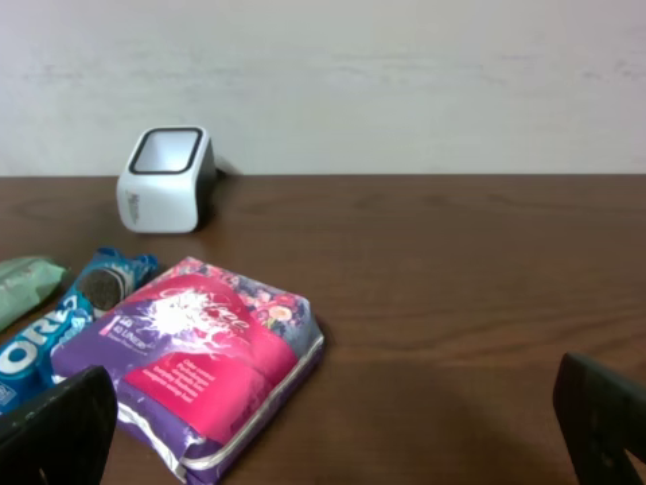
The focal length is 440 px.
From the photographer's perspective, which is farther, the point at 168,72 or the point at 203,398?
the point at 168,72

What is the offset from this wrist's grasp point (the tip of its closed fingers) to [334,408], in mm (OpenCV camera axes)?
(7, 74, 189)

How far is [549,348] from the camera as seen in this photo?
320mm

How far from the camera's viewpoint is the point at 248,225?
1.621 feet

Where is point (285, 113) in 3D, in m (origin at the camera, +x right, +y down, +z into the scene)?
(-0.048, -0.167, 0.569)

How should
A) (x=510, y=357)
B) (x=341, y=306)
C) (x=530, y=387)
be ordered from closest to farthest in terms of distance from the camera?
1. (x=530, y=387)
2. (x=510, y=357)
3. (x=341, y=306)

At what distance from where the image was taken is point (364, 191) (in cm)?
56.0

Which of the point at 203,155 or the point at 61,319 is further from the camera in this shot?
the point at 203,155

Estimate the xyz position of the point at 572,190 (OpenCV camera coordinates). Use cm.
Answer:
(31.5, -6.5, 54.4)

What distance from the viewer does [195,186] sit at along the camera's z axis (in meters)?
0.460

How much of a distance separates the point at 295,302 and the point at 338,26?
0.367m

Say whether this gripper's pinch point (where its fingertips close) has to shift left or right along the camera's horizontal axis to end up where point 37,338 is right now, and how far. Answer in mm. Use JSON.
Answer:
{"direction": "left", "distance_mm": 203}

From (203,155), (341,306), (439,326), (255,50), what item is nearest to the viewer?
(439,326)

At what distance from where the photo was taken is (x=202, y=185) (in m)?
0.494

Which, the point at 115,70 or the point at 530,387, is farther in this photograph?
the point at 115,70

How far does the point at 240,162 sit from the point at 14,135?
1.057ft

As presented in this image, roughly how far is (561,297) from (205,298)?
0.960ft

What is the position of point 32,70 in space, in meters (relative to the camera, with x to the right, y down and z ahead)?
(-0.377, -0.223, 0.563)

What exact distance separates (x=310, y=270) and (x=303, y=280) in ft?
0.059

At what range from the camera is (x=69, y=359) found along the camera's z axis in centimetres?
26.5

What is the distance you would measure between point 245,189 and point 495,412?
1.341 ft

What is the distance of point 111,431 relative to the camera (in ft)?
0.310

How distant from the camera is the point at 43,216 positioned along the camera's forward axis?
532mm

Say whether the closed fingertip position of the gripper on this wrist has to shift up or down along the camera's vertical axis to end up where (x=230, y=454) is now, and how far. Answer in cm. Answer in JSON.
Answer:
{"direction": "down", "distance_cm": 7.9}

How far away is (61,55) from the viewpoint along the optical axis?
55.0 centimetres

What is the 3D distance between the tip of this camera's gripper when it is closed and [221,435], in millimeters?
153

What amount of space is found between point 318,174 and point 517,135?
10.53 inches
